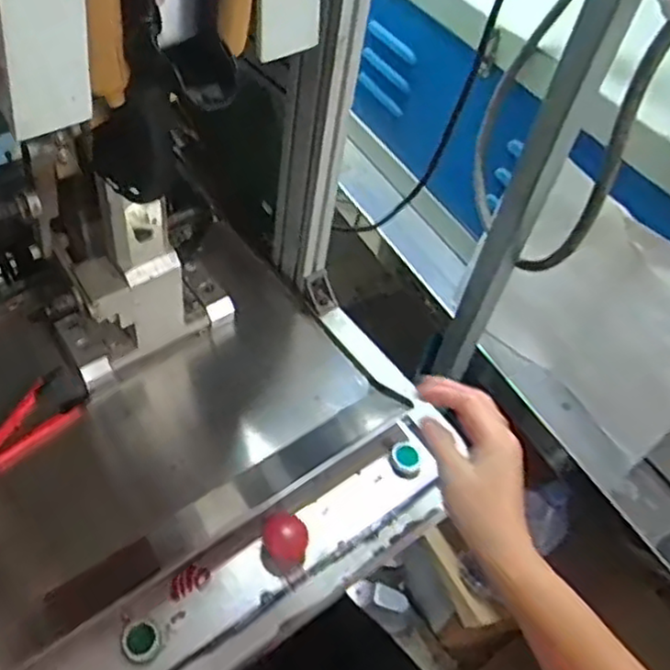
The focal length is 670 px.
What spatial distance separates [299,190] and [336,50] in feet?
0.56

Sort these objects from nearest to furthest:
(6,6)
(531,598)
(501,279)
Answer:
1. (6,6)
2. (531,598)
3. (501,279)

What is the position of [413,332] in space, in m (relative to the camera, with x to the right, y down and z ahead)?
(0.110, -0.012, 1.058)

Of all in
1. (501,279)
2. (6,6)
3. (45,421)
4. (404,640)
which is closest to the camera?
(6,6)

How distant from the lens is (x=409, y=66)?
885 millimetres

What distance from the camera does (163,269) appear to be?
1.976ft

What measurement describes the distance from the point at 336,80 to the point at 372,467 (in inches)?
14.09

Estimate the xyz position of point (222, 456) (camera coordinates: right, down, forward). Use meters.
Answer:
(-0.142, 0.142, 0.842)

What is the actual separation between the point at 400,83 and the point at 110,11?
0.67 m

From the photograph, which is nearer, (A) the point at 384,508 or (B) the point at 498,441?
(B) the point at 498,441

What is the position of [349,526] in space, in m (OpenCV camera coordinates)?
(0.006, 0.161, 0.635)

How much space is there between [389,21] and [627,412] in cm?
55.2

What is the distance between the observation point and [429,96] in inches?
34.65

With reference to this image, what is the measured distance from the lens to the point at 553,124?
23.75 inches

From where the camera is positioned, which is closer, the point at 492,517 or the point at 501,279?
the point at 492,517

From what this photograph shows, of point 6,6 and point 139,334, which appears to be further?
point 139,334

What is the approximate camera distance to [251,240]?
882mm

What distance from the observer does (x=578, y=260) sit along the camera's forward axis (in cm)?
76.5

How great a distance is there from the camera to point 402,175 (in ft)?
3.26

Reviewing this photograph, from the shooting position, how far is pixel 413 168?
968 millimetres

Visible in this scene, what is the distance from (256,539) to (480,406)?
22.7cm

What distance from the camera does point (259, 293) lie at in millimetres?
775

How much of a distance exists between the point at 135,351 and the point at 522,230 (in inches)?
16.09
